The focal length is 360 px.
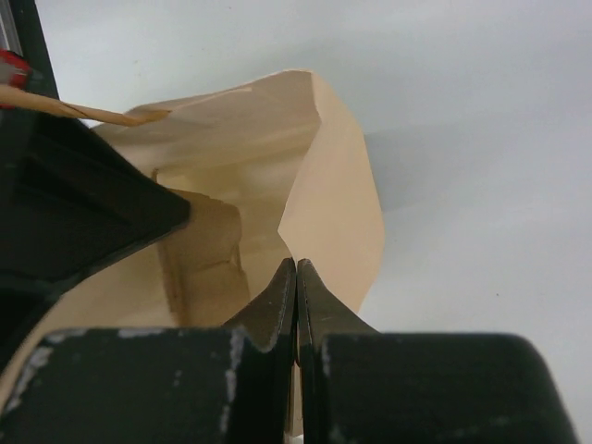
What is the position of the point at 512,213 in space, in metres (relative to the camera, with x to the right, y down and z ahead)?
(0.259, -0.010, 0.434)

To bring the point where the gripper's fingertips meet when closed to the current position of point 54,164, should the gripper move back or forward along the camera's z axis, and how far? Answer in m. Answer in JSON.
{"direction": "back", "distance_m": 0.027}

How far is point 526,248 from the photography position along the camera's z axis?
437 mm

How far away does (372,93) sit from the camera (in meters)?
0.43

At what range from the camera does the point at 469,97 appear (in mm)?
427

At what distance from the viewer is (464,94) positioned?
427mm

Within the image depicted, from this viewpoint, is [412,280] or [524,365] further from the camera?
[412,280]

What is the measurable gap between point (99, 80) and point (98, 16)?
0.236ft

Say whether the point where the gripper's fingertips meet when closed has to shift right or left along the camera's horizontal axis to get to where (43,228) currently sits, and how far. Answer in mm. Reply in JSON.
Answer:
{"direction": "left", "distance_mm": 78}

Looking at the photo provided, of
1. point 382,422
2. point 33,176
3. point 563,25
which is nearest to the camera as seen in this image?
point 382,422

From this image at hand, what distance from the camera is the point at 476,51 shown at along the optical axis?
42.4cm

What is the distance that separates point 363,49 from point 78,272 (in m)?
0.40

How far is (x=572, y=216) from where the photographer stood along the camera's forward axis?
17.09 inches

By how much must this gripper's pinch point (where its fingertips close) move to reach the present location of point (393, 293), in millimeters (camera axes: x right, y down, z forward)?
(117, 71, 291)

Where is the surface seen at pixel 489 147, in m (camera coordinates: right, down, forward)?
(0.228, -0.088, 0.430)

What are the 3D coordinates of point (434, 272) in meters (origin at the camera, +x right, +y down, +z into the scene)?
(0.165, 0.061, 0.439)

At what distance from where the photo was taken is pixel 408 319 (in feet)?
1.45

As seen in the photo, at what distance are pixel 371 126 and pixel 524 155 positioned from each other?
18.8cm

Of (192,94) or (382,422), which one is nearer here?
(382,422)

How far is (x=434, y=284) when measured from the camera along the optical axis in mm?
440

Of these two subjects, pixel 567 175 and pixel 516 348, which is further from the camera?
pixel 567 175

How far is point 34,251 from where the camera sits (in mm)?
106

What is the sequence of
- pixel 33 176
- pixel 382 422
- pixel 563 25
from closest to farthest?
pixel 382 422
pixel 33 176
pixel 563 25

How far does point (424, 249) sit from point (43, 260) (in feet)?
1.32

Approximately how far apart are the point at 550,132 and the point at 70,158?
1.612 ft

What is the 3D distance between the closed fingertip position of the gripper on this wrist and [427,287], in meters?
0.34

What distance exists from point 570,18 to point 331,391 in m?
0.56
